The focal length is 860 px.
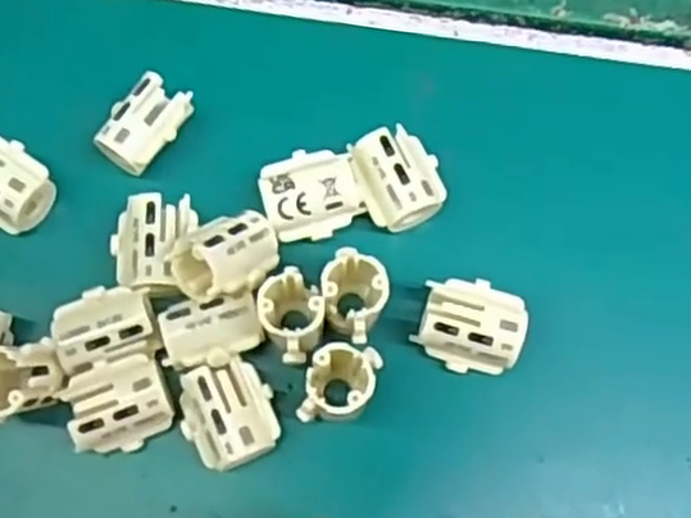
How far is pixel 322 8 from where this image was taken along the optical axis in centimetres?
22.5

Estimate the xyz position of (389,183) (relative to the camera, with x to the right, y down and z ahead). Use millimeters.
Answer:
(10, -17, 197)

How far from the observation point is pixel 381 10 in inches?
8.89

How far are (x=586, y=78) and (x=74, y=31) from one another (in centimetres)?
13.0

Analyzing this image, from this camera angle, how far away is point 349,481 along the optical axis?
19.5 cm

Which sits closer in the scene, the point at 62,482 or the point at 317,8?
the point at 62,482

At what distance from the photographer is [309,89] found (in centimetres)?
21.9

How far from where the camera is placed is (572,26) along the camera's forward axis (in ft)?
0.738

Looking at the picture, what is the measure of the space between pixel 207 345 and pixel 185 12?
0.091 m

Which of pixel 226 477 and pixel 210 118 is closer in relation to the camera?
pixel 226 477

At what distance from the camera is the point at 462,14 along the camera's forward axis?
22.6 cm

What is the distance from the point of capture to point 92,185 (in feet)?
0.680

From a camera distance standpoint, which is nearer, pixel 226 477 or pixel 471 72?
pixel 226 477

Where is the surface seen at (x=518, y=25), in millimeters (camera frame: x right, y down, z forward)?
(45, -61, 225)

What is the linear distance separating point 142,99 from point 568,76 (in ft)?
0.347

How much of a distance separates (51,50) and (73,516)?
0.113 meters

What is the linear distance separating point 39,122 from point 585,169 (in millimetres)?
133

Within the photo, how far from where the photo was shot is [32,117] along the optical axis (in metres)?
0.208

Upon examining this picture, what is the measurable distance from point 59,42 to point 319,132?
70mm

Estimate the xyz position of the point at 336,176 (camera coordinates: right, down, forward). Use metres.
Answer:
(-0.002, -0.019, 0.197)

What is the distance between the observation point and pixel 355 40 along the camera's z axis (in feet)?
0.732
